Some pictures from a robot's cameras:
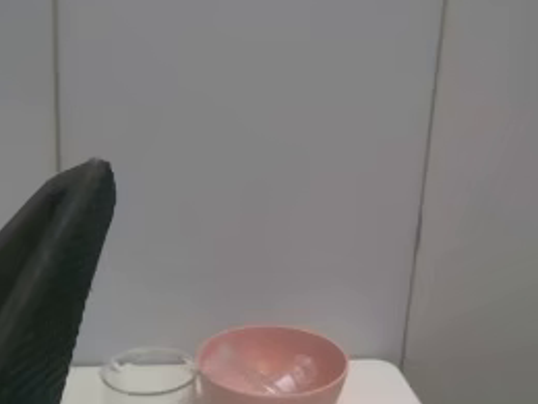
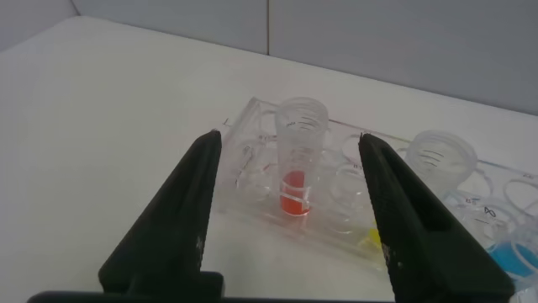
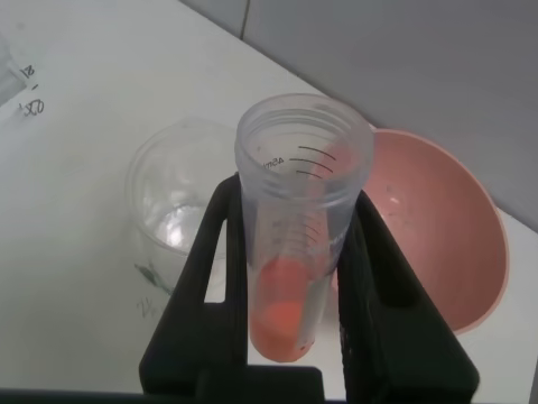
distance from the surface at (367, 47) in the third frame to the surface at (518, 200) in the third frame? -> ~21cm.
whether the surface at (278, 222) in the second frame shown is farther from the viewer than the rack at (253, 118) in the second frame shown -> No.
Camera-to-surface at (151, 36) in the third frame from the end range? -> ~69cm.
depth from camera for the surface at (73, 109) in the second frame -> ~34cm.
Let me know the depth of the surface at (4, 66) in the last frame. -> ~29cm.
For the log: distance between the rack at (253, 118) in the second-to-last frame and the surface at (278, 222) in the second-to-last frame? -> ~14cm.
